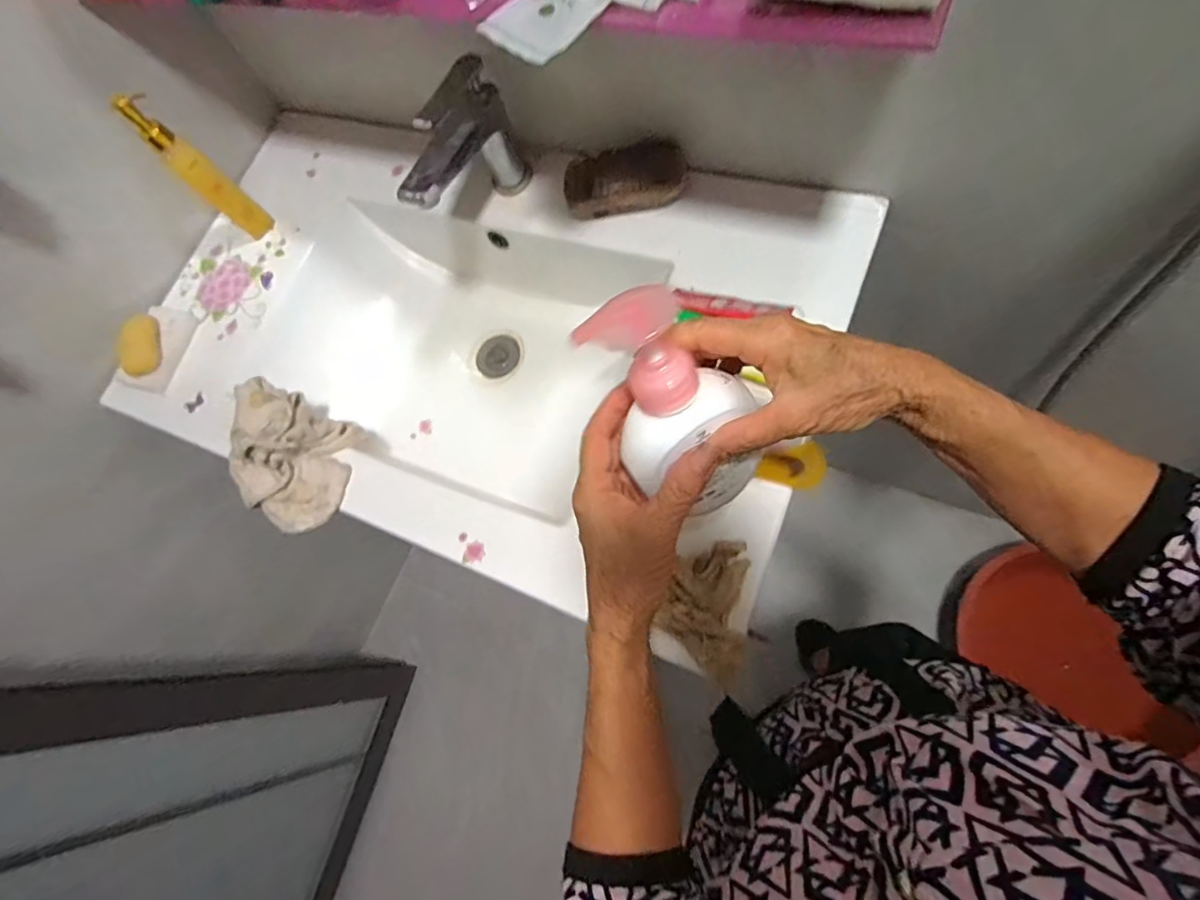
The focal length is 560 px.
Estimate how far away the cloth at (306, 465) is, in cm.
58.4
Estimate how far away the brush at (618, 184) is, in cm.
57.7
